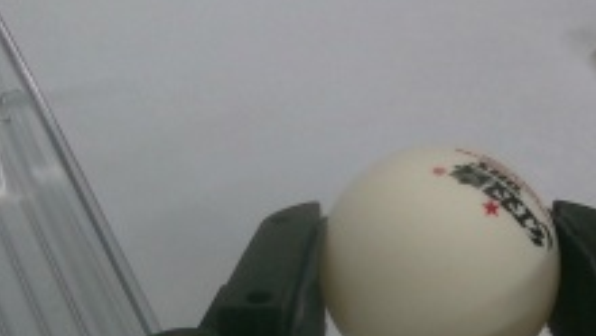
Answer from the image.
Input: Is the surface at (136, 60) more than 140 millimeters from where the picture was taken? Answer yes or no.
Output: yes
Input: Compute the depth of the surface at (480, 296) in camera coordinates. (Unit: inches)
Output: around 3 inches
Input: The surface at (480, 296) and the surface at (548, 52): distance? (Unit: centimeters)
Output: around 32 centimeters
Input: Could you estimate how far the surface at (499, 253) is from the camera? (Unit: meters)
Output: around 0.07 meters
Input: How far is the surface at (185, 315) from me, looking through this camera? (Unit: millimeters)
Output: around 211 millimeters
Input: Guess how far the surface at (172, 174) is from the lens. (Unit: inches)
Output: around 10 inches
